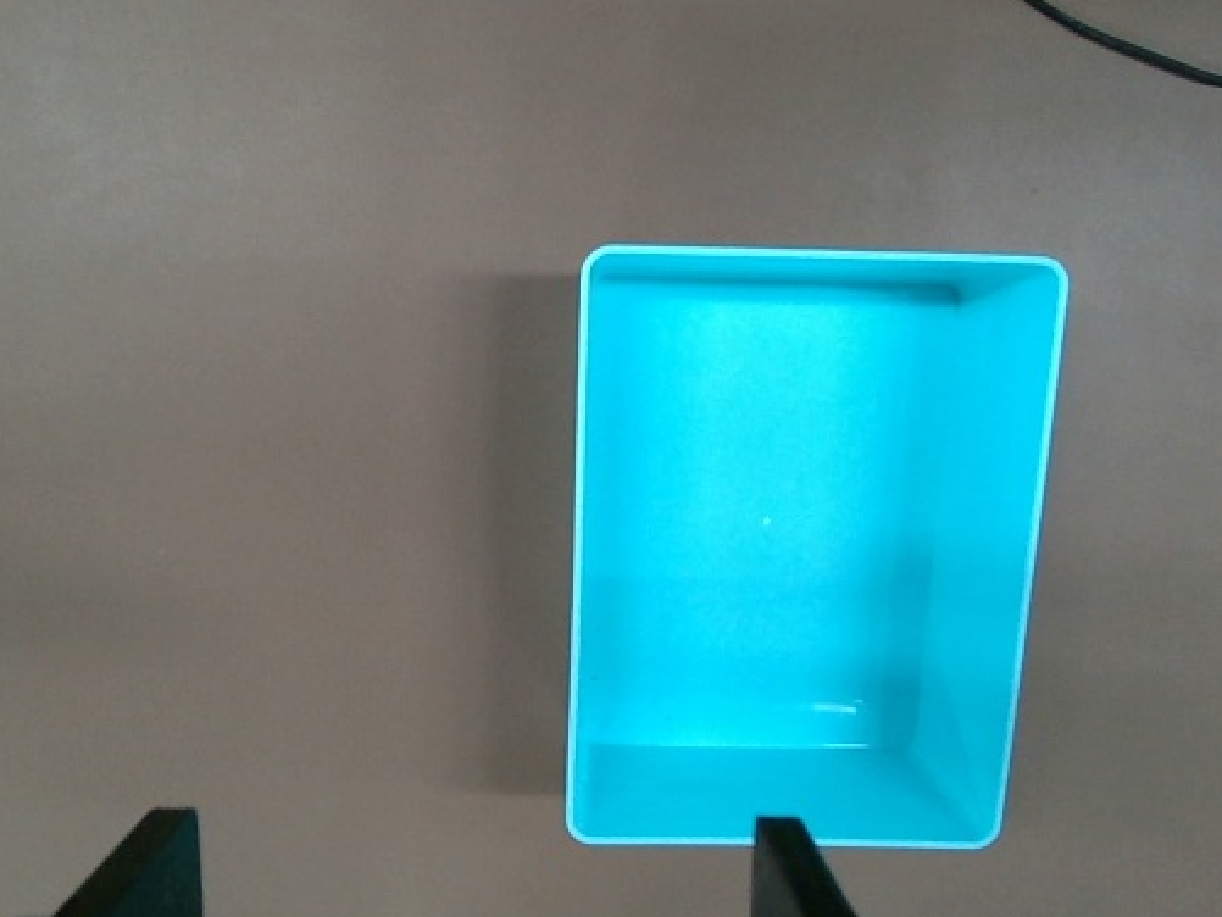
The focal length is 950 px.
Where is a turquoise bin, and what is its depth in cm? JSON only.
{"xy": [815, 425], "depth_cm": 57.1}
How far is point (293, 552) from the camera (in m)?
0.583
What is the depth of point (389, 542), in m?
0.583
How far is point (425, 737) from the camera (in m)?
0.606
